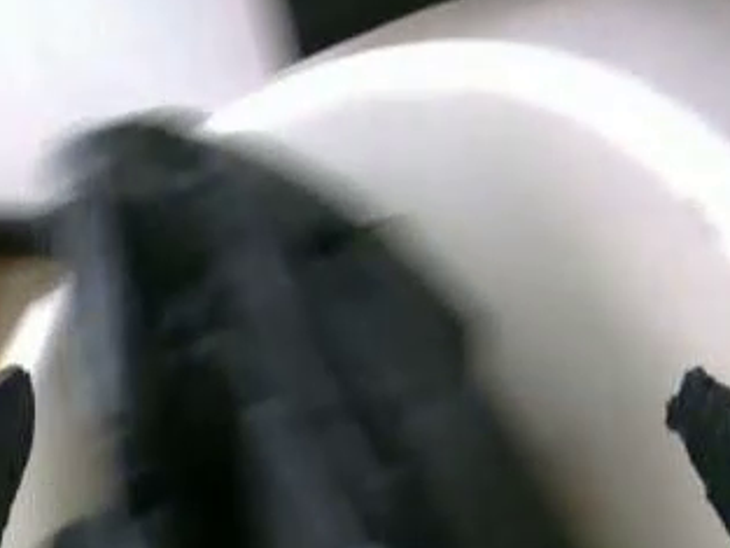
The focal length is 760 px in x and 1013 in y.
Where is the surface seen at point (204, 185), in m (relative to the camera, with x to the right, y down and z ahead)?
(-0.051, -0.020, 0.234)

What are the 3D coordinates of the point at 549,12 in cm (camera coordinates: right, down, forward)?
(9.3, -10.0, 42.2)

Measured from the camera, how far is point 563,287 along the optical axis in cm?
29.2

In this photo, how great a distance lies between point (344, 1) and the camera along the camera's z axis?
396 millimetres

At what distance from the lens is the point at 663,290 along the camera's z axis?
0.256 metres

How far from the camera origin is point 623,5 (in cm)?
41.2

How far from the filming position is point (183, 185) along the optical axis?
23.3 cm

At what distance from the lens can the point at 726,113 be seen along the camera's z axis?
437 mm

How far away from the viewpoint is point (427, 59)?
0.292 meters

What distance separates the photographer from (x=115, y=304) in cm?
21.4

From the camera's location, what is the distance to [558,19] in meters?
0.423
